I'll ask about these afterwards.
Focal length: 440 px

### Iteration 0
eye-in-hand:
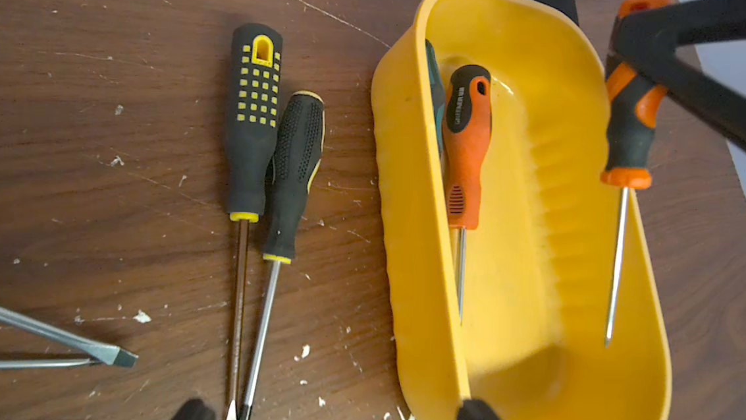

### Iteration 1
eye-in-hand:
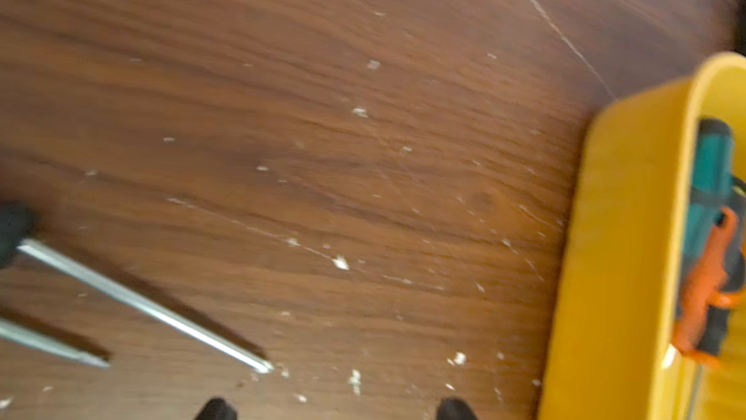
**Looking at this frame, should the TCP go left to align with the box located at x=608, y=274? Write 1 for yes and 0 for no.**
0

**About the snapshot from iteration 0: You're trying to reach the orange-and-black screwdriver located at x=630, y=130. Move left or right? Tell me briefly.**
Right, as far as I can tell.

